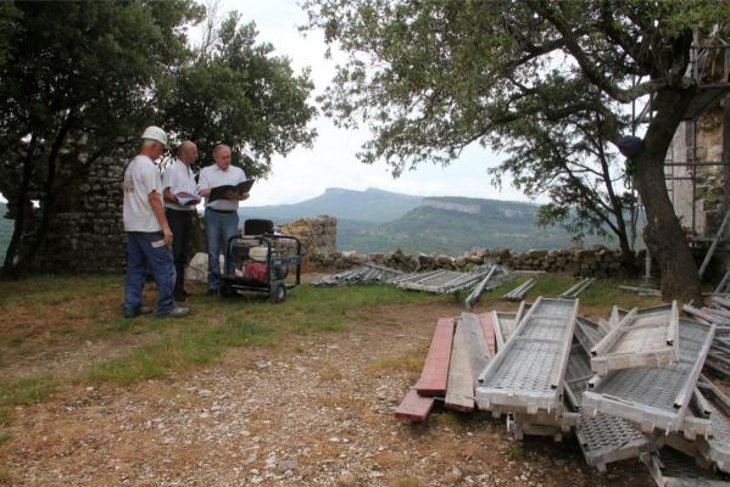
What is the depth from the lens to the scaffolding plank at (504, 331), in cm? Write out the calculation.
Edges: (497, 311), (497, 352)
Actual size parallel to the image plane ≈ 38.3 cm
Size in pixels = 352 - 311 = 41 px
Focal length ≈ 490 px
Depth = focal length · actual size / size in pixels = 490 · 38.3 / 41 = 457.7 cm
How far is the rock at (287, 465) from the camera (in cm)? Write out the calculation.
Edges: (276, 468), (297, 463)
Actual size parallel to the image plane ≈ 11.5 cm
Size in pixels = √((297 - 276)² + (468 - 463)²) = 22 px
Depth = focal length · actual size / size in pixels = 490 · 11.5 / 22 = 256.1 cm
